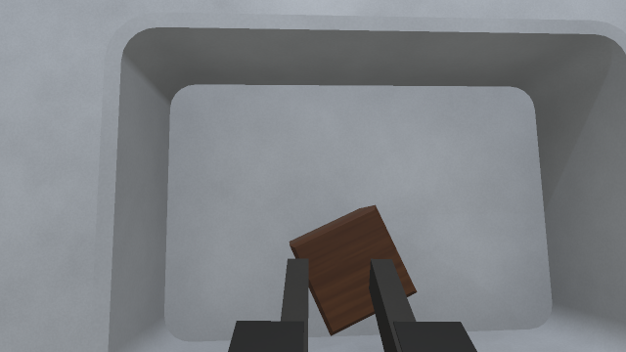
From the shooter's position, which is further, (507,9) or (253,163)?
(507,9)

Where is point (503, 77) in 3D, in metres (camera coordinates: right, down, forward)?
(0.087, -0.045, 0.177)

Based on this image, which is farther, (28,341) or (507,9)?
(507,9)

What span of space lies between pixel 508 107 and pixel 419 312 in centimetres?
10.6

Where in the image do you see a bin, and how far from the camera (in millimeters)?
[341,134], 180 millimeters

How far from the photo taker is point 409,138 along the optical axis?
0.182 m

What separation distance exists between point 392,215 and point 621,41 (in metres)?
0.106

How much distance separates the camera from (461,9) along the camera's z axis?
19.5 centimetres

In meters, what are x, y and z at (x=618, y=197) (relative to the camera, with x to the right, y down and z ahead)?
(0.111, 0.008, 0.141)

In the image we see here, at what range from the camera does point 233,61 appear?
15.4cm

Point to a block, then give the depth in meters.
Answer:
[347, 265], 0.138 meters

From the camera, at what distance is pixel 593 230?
0.501 feet

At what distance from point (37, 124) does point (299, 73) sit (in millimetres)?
120

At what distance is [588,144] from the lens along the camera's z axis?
0.155 meters

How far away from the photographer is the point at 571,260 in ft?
0.539

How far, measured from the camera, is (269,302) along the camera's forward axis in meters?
0.168

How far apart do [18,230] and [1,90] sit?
0.064 m

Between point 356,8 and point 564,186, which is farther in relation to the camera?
point 356,8

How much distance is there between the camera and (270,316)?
168mm
